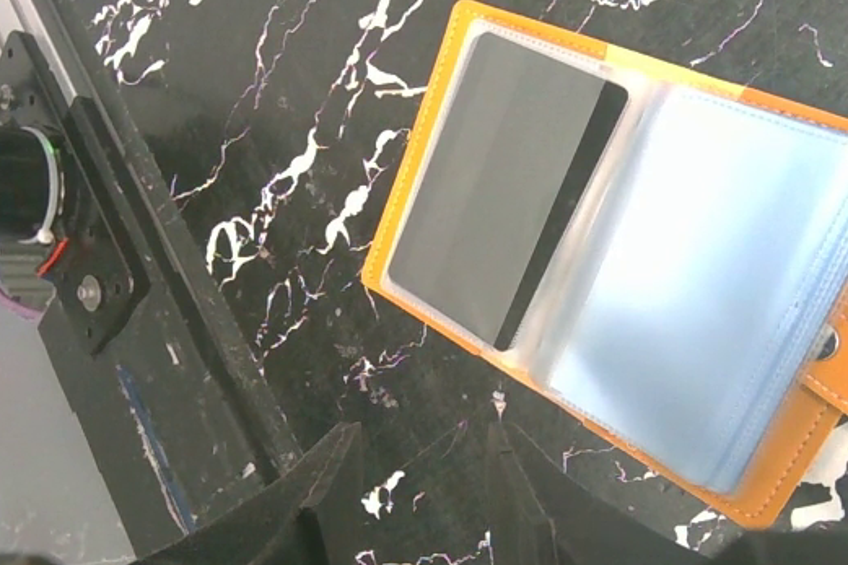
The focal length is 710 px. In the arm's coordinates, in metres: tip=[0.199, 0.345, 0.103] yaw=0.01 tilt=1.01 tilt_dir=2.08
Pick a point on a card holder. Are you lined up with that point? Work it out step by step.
Card holder: at (648, 223)
Spot straight below the gripper: (574, 401)
Offset right in the image ~ 0.023 m
Offset up in the image ~ 0.050 m
Image right, in the arm's axes = (cos(yaw), sin(yaw)) = (cos(0.01), sin(0.01)) = (1.000, 0.010)
Image up, in the arm's axes = (-sin(yaw), cos(yaw)) = (-0.010, 1.000)
Move = offset right * image right + offset up * image up = 0.023 * (1.000, 0.010) + 0.050 * (-0.010, 1.000) = (0.022, 0.050) m
Goal = tip + move = (0.199, 0.345) + (0.022, 0.050) = (0.221, 0.395) m
Length of the move = sqrt(0.022**2 + 0.050**2) = 0.055 m
Lined up (within 0.02 m)? 0.055 >= 0.02, so no
